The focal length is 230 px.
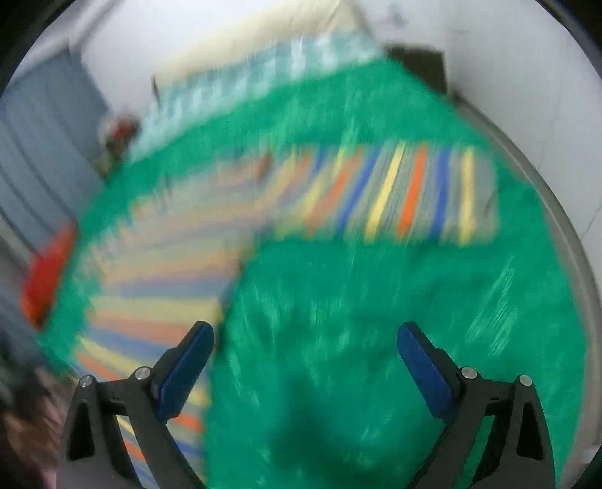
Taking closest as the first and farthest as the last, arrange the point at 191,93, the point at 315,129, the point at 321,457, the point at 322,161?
the point at 321,457, the point at 322,161, the point at 315,129, the point at 191,93

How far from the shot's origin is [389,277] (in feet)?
0.550

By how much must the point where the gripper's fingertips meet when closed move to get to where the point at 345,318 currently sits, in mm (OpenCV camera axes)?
(28, 7, 35)

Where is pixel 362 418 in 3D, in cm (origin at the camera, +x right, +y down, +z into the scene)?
(3.7, 10.1, 11.9)

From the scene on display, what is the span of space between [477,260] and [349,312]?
109mm

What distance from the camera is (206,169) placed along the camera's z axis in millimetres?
420

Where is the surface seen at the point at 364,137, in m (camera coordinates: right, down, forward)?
(0.083, -0.168, 0.282)

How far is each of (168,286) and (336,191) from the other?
232 mm

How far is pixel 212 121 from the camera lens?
752 millimetres

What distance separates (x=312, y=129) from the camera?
35.5 cm

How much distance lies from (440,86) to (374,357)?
162.8 cm

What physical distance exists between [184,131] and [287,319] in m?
1.146

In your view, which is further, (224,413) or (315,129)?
(315,129)

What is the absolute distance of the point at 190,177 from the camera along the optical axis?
428 mm

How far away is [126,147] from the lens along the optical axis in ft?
5.473

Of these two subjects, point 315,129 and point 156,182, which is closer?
point 315,129

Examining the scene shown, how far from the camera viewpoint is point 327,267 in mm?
194

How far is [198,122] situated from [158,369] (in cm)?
116.3

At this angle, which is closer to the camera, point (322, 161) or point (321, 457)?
point (321, 457)

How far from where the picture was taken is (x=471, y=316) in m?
0.124

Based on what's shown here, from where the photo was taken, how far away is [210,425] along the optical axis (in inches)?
5.66

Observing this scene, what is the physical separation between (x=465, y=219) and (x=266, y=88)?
1055 millimetres

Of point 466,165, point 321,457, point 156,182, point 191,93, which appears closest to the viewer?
point 321,457

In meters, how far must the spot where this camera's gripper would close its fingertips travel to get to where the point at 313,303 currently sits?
0.052

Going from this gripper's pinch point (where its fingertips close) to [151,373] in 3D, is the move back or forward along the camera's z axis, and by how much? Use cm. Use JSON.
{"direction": "back", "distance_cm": 6.7}

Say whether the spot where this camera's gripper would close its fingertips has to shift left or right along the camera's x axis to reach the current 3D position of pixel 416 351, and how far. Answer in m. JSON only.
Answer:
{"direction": "right", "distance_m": 0.047}

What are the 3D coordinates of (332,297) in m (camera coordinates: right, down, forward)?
(0.022, 0.030, 0.178)
